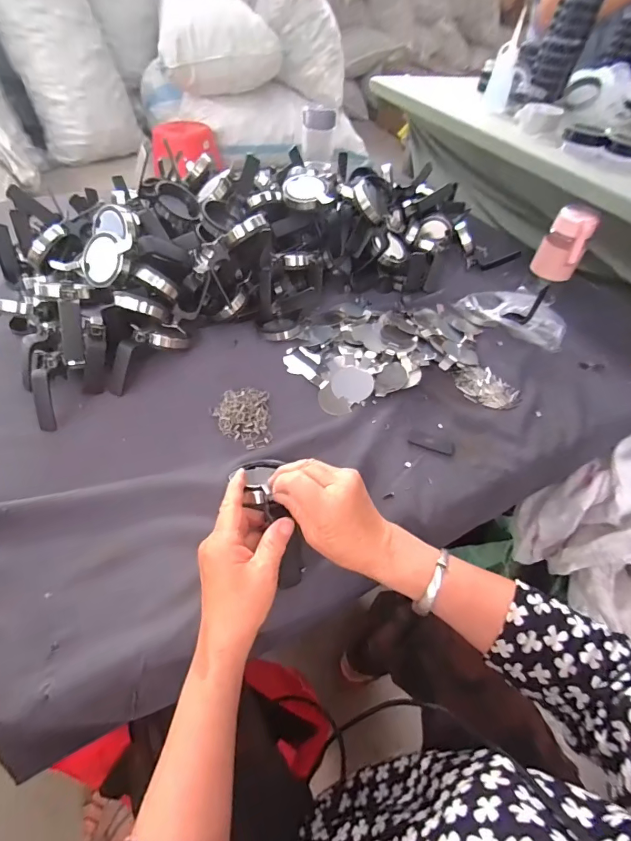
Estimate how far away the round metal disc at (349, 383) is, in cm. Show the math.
Edges: (329, 383), (374, 383)
Real size ≈ 6.1 cm
Apparent size = 374 − 329 = 45 px
Focal length ≈ 400 px
Distance from the camera = focal length × real size / apparent size = 400 × 6.1 / 45 = 54.2 cm
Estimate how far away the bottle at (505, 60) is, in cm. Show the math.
Edges: (525, 5), (498, 114)
Real size ≈ 22.5 cm
Apparent size = √((525 − 498)² + (114 − 5)²) = 112 px
Distance from the camera = focal length × real size / apparent size = 400 × 22.5 / 112 = 80.4 cm
